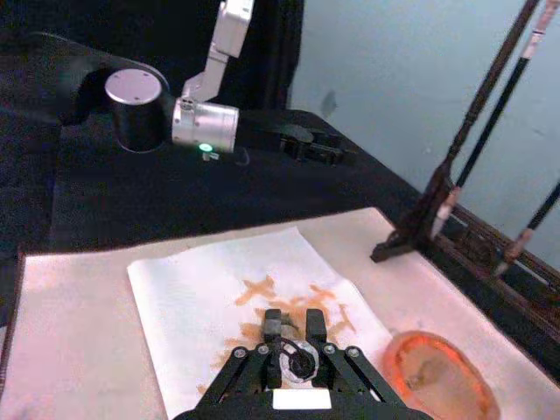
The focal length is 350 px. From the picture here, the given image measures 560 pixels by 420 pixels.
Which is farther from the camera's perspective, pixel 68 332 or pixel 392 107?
pixel 392 107

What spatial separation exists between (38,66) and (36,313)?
0.258 meters

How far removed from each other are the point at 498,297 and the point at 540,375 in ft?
0.339

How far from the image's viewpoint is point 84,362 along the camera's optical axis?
0.986 feet

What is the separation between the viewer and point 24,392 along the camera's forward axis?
0.275m

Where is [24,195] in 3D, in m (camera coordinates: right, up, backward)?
(-0.586, 0.034, -0.791)

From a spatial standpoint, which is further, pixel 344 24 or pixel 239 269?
pixel 344 24

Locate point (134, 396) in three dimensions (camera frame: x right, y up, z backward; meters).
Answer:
(-0.119, -0.155, -0.284)

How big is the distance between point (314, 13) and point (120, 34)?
479mm

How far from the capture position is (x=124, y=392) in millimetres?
285

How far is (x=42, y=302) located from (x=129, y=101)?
0.223 m

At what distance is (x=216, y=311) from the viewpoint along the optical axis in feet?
1.184

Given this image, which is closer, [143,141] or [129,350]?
[129,350]

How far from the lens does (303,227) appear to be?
50.6 cm

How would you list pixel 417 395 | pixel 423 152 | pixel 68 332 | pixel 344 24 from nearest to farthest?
pixel 417 395
pixel 68 332
pixel 423 152
pixel 344 24

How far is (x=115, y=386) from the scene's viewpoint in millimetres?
288

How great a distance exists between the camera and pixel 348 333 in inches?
14.14

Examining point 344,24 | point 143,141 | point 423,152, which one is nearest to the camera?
point 143,141

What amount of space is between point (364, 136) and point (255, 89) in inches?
16.17

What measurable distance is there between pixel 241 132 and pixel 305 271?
18.6 centimetres

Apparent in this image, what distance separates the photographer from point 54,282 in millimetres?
365

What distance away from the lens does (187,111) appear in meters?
0.389

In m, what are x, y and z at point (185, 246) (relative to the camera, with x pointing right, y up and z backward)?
(-0.117, -0.046, -0.439)
